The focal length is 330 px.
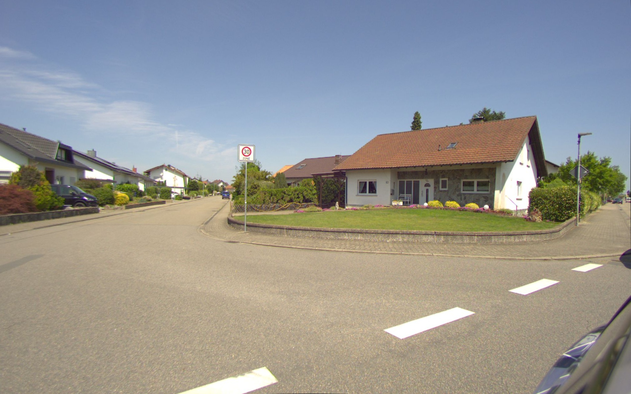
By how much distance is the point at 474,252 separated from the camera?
855 centimetres

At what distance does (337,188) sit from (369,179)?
22.3ft

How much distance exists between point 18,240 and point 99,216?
10993 mm

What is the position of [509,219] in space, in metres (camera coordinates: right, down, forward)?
(11.03, 1.43, 18.16)

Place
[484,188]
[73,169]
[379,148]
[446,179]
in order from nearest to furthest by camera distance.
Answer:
[484,188], [446,179], [379,148], [73,169]

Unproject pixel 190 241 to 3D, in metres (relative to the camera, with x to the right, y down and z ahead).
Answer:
(-3.82, 1.47, 10.35)

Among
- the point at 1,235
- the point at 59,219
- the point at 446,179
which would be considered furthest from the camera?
the point at 446,179

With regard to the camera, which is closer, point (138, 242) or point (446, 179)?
point (138, 242)

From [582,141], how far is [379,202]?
46.1 ft

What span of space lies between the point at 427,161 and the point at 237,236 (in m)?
17.6

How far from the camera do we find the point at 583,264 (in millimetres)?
7428

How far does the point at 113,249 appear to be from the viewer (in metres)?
8.61

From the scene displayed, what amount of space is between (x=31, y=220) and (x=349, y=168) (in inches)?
845

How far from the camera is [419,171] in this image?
26579mm

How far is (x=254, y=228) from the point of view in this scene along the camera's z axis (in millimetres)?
12575

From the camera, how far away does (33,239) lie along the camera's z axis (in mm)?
10331

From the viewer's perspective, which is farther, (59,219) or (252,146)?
(59,219)

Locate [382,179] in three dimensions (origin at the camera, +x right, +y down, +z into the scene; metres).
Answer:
(5.98, -1.13, 27.60)

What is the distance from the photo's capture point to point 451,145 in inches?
1007

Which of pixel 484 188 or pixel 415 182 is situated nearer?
pixel 484 188

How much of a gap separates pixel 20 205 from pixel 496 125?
31.3 m

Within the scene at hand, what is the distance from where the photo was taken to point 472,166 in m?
23.9

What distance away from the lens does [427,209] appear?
21.8 metres
